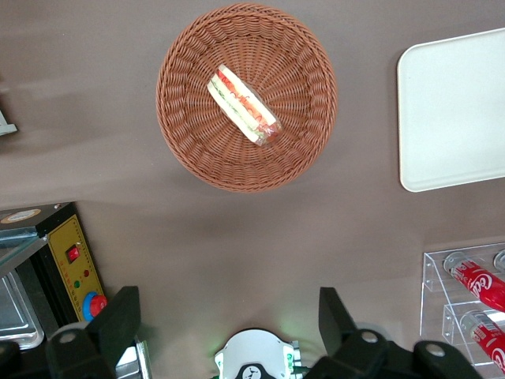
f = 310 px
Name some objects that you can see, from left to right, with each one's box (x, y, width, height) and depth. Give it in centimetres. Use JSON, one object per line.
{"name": "brown wicker basket", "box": [156, 3, 181, 190], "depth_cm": 50.7}
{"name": "wrapped sandwich", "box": [208, 65, 74, 81], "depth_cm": 45.7}
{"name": "white tray", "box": [398, 28, 107, 164], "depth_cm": 54.2}
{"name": "clear acrylic rack", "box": [420, 242, 85, 137], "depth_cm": 68.8}
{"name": "red soda bottle", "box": [443, 251, 62, 61], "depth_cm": 54.9}
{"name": "red soda bottle", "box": [460, 311, 45, 62], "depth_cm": 56.8}

